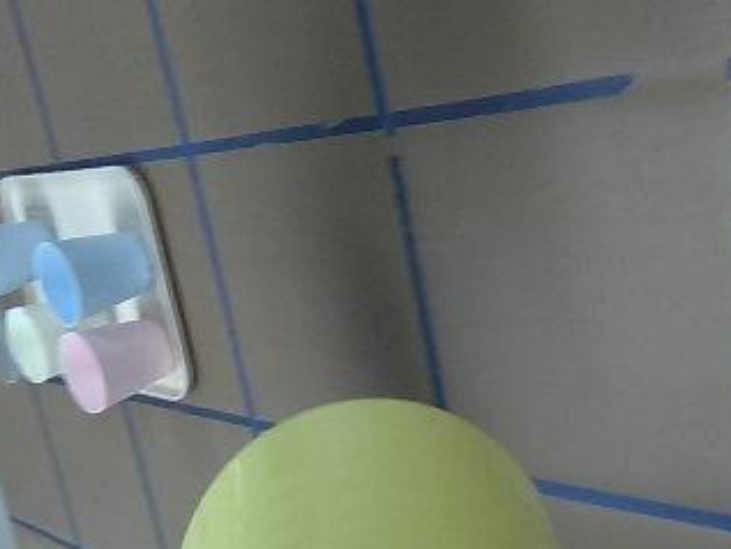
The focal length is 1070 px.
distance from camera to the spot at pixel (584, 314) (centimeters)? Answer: It's roughly 61.1 centimeters from the lens.
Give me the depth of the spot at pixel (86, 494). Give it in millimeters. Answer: About 1249 millimeters from the camera.
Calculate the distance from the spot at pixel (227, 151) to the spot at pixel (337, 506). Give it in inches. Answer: That's roughly 27.6 inches.
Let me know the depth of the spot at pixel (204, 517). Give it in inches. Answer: 6.8 inches, roughly.
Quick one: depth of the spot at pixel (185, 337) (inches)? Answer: I'd say 37.8 inches.
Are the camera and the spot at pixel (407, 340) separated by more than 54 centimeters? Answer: yep
